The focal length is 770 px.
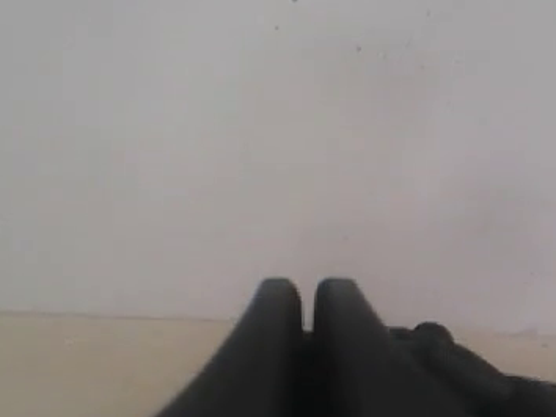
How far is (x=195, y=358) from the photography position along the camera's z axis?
67.3 centimetres

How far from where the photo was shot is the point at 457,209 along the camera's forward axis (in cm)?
70.5

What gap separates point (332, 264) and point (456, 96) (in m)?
0.190

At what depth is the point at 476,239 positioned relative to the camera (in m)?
0.717

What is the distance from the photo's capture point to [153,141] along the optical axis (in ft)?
2.152

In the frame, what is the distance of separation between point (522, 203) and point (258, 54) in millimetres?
280

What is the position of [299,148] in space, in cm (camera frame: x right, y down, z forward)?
(1.8, -5.3, 66.9)

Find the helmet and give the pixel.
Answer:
(503, 397)

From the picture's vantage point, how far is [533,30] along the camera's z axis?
64.5 centimetres

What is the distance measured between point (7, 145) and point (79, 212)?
0.081 meters

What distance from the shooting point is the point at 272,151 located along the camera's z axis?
2.191ft

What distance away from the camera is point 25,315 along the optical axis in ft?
2.334

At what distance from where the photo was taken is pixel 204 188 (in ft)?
2.213

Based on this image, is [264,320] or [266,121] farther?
[266,121]

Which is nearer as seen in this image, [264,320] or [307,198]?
[264,320]

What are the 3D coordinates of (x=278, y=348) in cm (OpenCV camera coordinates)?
(0.0, 1.7, 9.2)

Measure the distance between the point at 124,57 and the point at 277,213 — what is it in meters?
0.188
